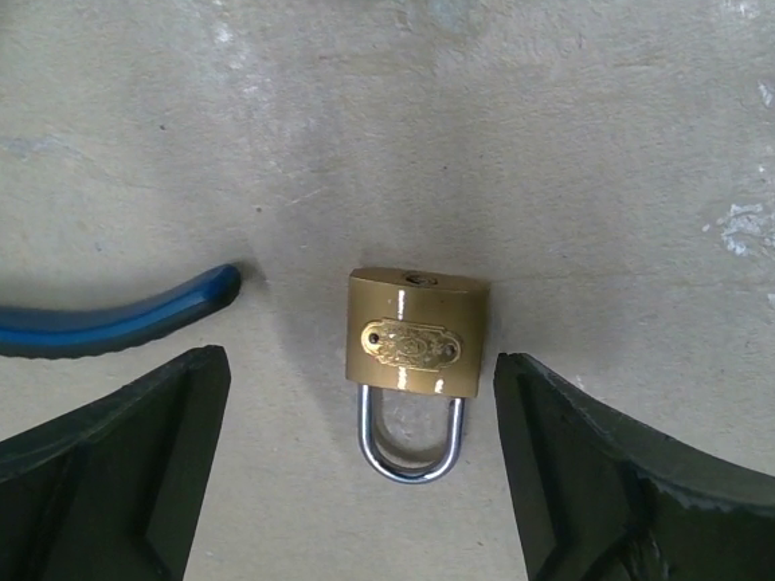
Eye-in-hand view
the brass padlock at (418, 310) lateral side ... right
axial distance tip to the brass padlock at (418, 310) (centimetres) ... 1
